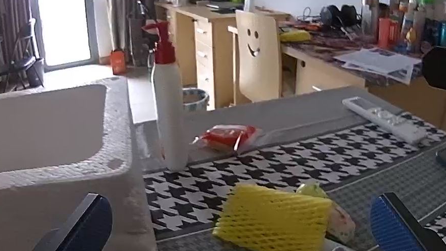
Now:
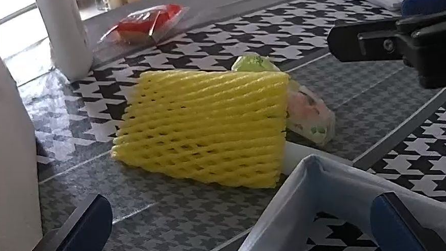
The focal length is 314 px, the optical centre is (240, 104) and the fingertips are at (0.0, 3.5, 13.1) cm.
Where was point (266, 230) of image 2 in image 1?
out of view
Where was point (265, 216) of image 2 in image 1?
out of view
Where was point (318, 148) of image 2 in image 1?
[342, 244]
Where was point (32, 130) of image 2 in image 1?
[147, 204]
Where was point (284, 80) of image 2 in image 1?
[329, 204]
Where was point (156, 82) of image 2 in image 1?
[247, 192]
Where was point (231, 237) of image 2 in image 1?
out of view
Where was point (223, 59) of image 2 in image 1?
[286, 176]
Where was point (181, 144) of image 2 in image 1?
[262, 232]
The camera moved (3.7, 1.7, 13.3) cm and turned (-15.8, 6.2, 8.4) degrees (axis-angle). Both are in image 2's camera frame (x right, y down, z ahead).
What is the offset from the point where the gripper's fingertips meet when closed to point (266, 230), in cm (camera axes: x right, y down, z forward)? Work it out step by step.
Match in image 1: out of view, so can't triangulate
Depth by eye ≈ 11.3 cm
Right of the camera ≈ 1.0 cm
Down from the camera ≈ 4.8 cm
Offset = (right, down, depth) - fingertips = (1.0, 4.8, 11.3) - (0.0, 3.5, 13.1) = (1.0, 1.3, -1.8) cm
Is that point where the fingertips would close? yes
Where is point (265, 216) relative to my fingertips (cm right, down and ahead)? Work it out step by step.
Match in image 1: out of view, so can't triangulate
Depth by eye ≈ 11.9 cm
Right of the camera ≈ 1.0 cm
Down from the camera ≈ 4.5 cm
Offset = (right, down, depth) - fingertips = (1.0, 4.5, 11.9) - (0.0, 3.5, 13.1) = (1.0, 1.0, -1.2) cm
Is that point where the fingertips would close? yes
